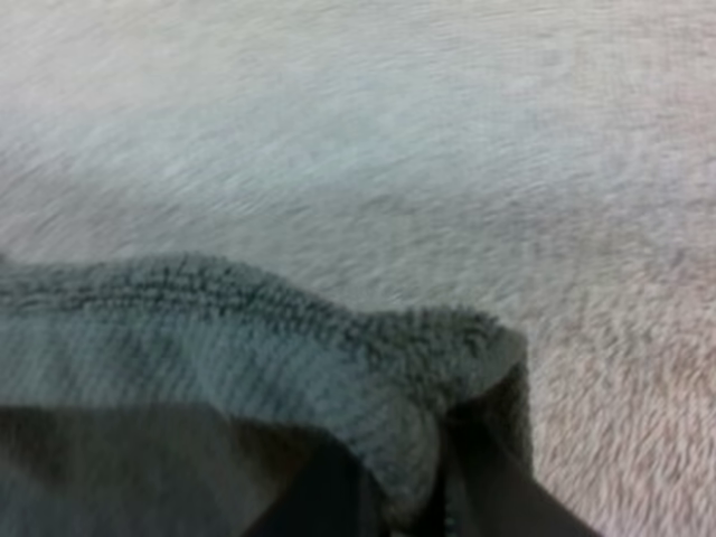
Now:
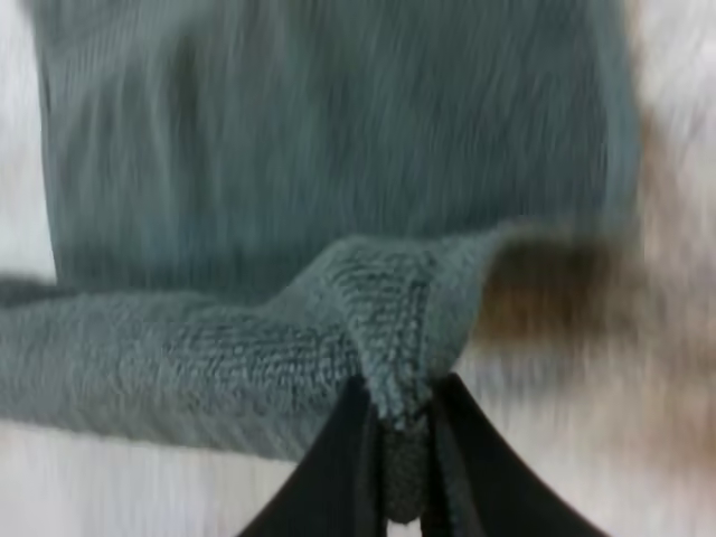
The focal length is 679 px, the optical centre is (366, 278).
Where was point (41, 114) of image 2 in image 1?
out of view
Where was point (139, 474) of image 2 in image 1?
out of view
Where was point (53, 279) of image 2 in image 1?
out of view
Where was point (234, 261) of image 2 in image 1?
out of view
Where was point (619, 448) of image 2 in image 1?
out of view
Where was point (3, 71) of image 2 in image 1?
out of view
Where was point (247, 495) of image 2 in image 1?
out of view
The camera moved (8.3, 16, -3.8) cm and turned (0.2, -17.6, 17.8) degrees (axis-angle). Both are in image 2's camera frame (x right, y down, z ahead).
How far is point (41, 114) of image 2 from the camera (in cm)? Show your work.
Same point in image 1: out of view, so can't triangulate
Estimated depth ~ 29.3 cm
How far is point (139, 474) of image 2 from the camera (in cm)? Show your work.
Same point in image 1: out of view, so can't triangulate
Estimated depth ~ 31.0 cm
